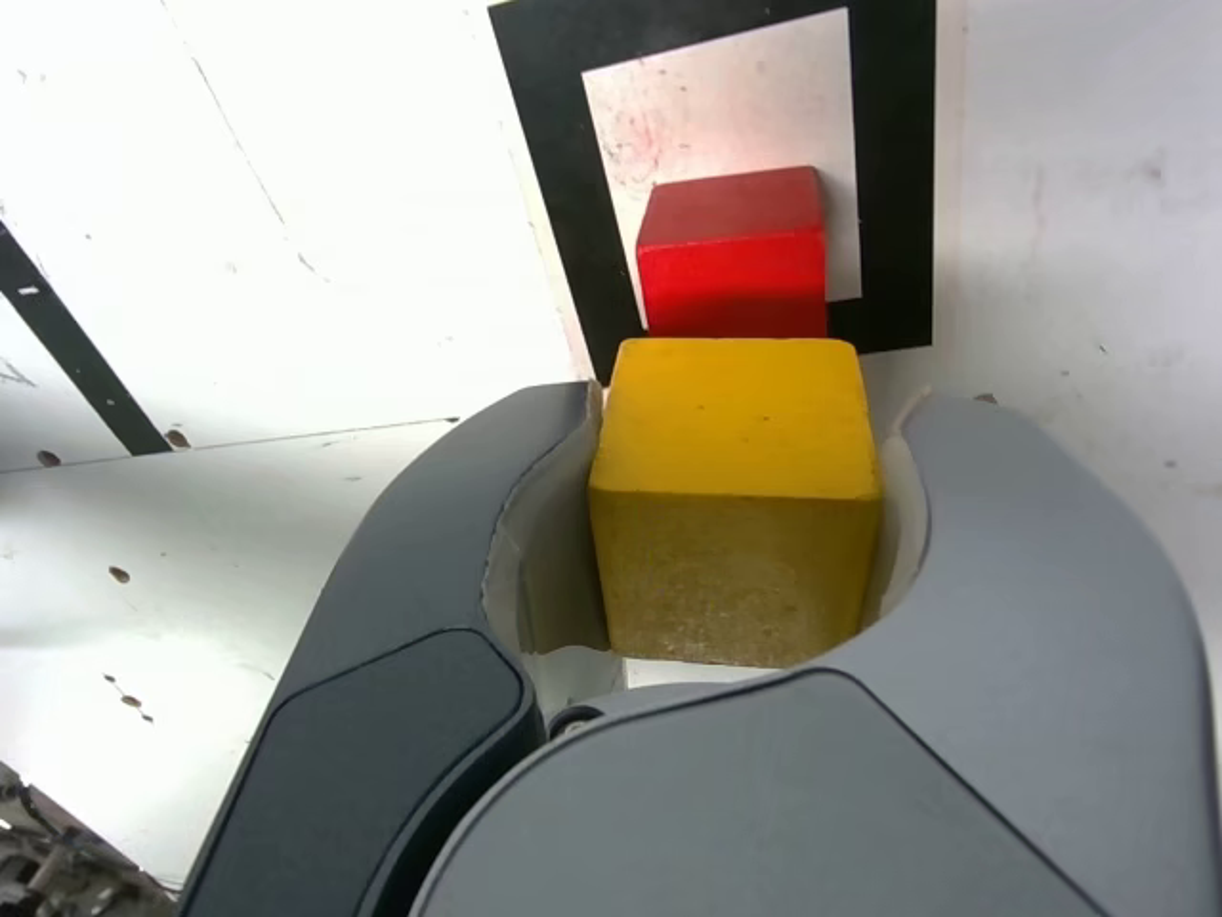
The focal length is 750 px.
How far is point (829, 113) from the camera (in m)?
0.175
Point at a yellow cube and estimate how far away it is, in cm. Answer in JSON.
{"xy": [734, 495], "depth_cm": 10.1}
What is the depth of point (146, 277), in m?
0.233
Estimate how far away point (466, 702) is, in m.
0.069
